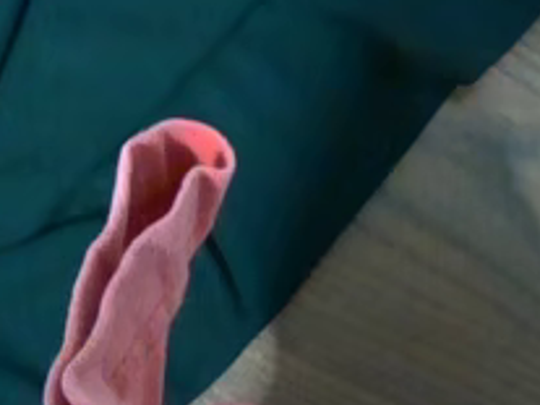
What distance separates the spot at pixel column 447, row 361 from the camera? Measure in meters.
0.333 m
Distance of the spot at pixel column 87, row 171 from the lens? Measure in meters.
0.340 m
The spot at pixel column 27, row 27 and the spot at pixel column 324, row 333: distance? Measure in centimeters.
16.5 cm
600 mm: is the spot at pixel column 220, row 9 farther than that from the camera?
no
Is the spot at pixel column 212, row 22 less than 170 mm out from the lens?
no
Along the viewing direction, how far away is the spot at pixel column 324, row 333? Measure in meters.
0.335 m
